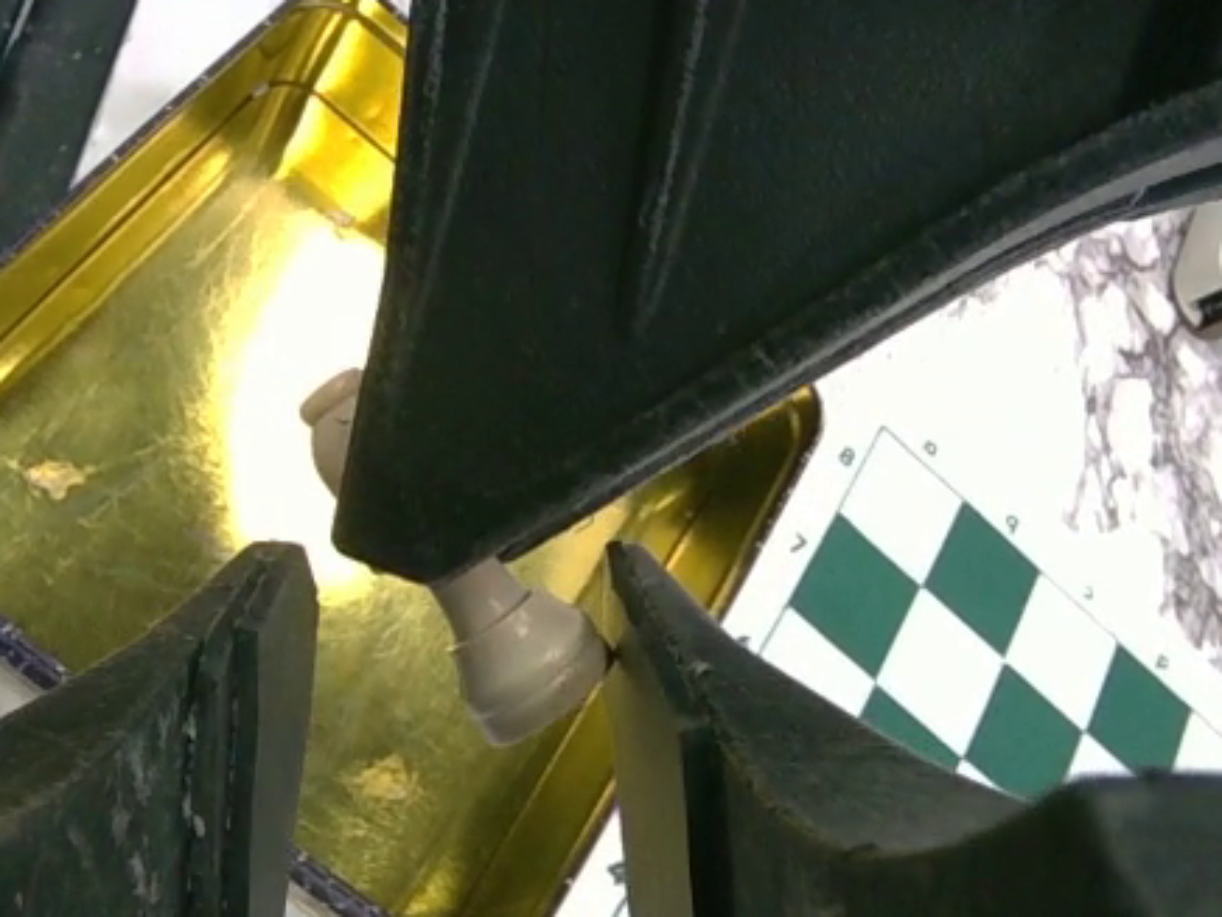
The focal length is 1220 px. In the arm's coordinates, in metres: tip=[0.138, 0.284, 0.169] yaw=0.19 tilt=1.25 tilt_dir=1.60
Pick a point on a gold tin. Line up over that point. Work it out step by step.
Gold tin: pixel (63, 455)
Going straight down, the gripper lands at: (451, 568)
Gap right in the picture ≈ -0.034 m
Gap up in the picture ≈ 0.054 m
Picture right, in the arm's axes = (cos(yaw), sin(yaw)) = (cos(0.19), sin(0.19)) = (0.982, 0.189)
Picture up, in the arm's axes = (-sin(yaw), cos(yaw)) = (-0.189, 0.982)
Move = gap right × picture right + gap up × picture up = -0.034 × (0.982, 0.189) + 0.054 × (-0.189, 0.982) = (-0.044, 0.047) m
Goal = tip + move = (0.138, 0.284) + (-0.044, 0.047) = (0.094, 0.331) m
Distance to move = √((-0.044)² + 0.047²) = 0.064 m
Lined up before moving (within 0.02 m)? 0.064 ≥ 0.02, so no
